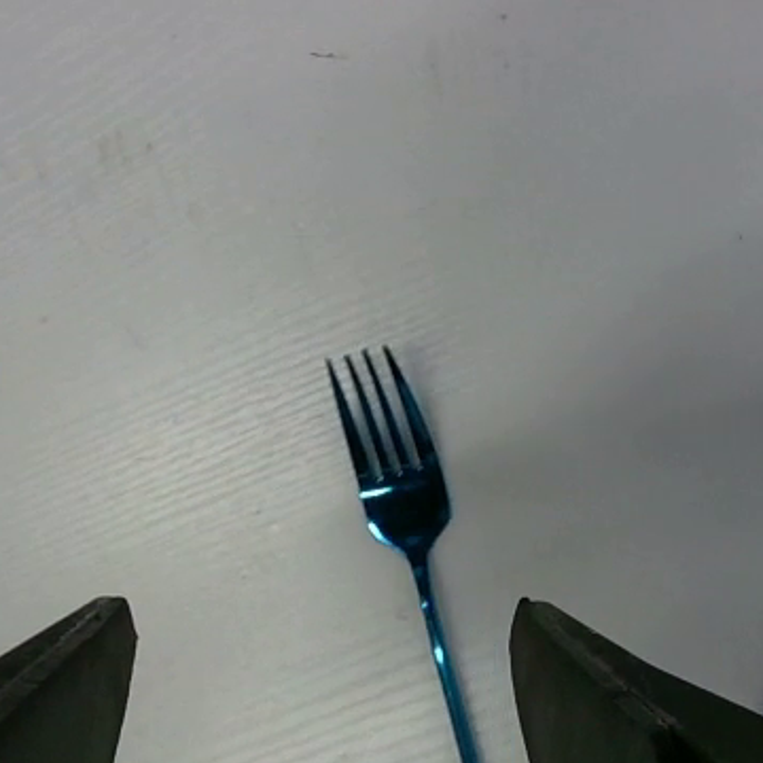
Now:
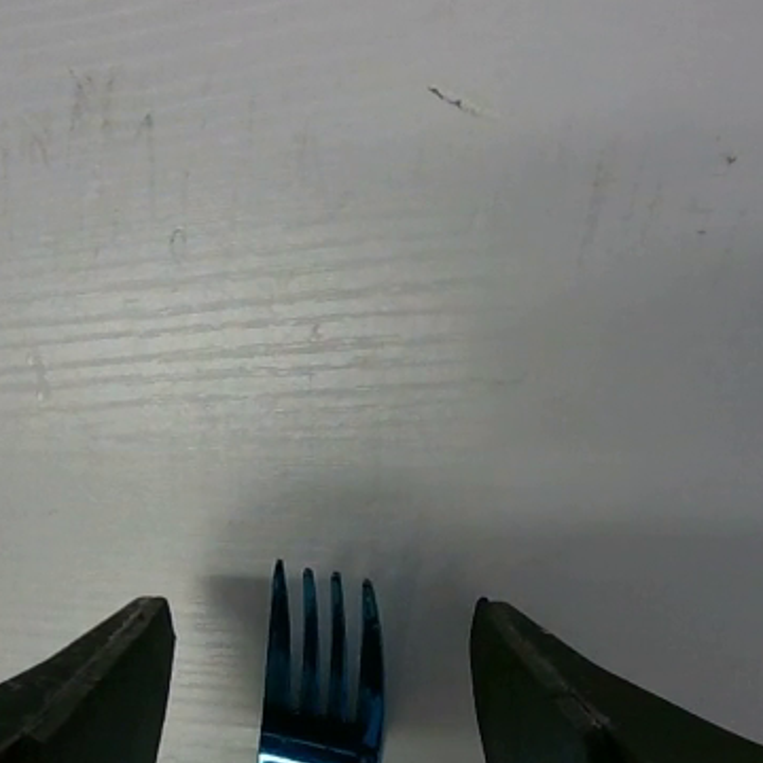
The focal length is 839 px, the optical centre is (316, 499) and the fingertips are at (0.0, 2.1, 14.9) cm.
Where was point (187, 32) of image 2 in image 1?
[154, 85]
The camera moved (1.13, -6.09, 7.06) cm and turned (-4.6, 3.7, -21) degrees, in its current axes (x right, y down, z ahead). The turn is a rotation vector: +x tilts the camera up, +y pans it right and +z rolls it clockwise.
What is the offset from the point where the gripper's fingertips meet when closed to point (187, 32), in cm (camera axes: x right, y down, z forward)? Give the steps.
In image 1: (154, 85)
Lens distortion: small
With the camera's turn undone = (154, 85) rotated by (4.6, -3.7, 21) degrees = (271, -48)
Shift in x = 271 - 187 = 84 px
Pixels from centre = 271 - 316 = -45 px
Depth = (focal length * move right - pixels from centre * move ahead) / shift = (839 * 1.13 - (-45) * 7.06) / 84 = (948.07 - (-317.7)) / 84 = 1265.77 / 84 = 15.1 cm
Right of the camera = (x - centre x) * depth / focal length = (187 - 316) * 15.1 / 839 = -2.3 cm
Down from the camera = (y - centre y) * depth / focal length = (32 - 499) * 15.1 / 839 = -8.4 cm
Offset = (right, down, depth) - fingertips = (-2.3, -8.4, 15.1) - (0.0, 2.1, 14.9) = (-2.3, -10.5, 0.2) cm
Would closing now pinch that exact spot? no
